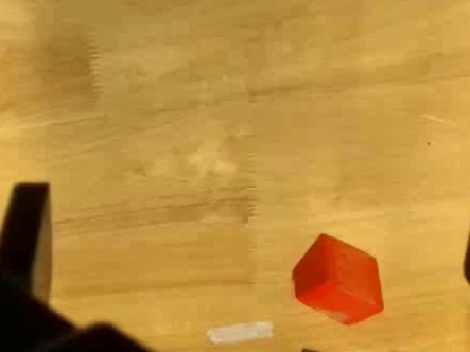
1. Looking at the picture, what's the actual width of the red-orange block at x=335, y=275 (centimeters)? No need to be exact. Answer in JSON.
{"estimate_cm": 5}
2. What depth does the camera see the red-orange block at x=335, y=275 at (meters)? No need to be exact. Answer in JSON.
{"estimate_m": 0.45}
